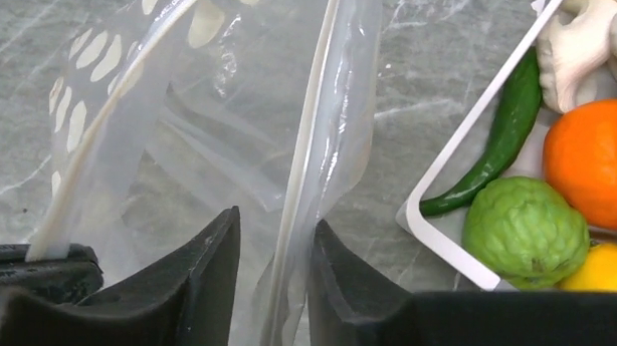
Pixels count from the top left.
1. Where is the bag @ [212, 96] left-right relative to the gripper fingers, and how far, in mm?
55 mm left
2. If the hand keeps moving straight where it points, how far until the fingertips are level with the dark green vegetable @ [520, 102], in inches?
5.9 in
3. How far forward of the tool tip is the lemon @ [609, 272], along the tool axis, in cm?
3.8 cm
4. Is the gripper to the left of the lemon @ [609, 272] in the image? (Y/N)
Y
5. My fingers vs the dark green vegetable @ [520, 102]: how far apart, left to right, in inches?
6.6 in right
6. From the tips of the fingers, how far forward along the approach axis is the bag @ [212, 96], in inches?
7.3 in
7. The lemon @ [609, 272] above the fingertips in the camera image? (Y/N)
N
